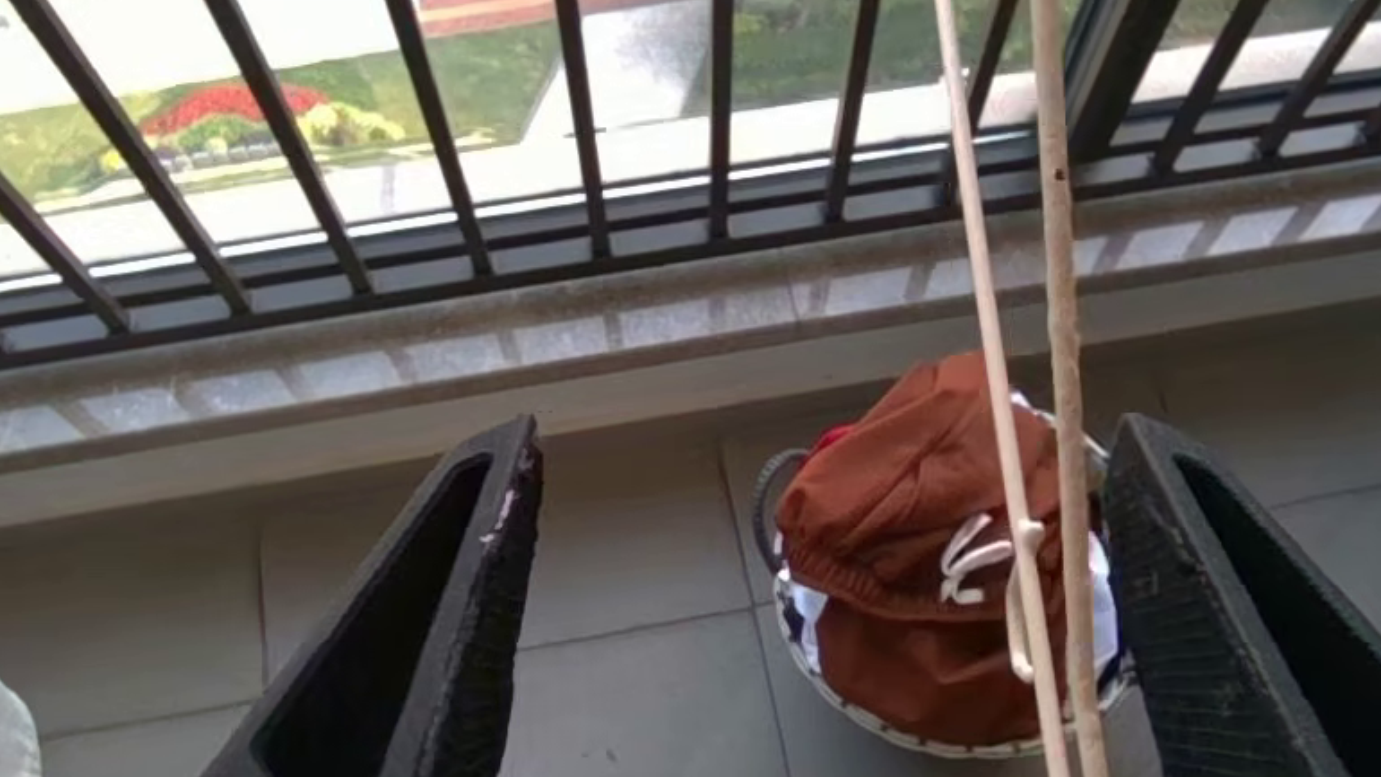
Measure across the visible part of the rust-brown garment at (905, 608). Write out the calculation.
Physical size ≈ 29.8 cm
Endpoints: (874, 408), (926, 737)
Size in pixels = √((926 − 874)² + (737 − 408)²) = 333 px
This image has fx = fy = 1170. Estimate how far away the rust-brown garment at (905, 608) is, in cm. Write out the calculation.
Depth = focal length × physical size / size in pixels = 1170 × 29.8 / 333 = 104.7 cm
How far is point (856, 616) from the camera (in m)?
1.041
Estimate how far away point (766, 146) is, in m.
1.213
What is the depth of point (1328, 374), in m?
1.605
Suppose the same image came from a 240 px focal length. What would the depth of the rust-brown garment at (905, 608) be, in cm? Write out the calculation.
Depth = focal length × physical size / size in pixels = 240 × 29.8 / 333 = 21.5 cm
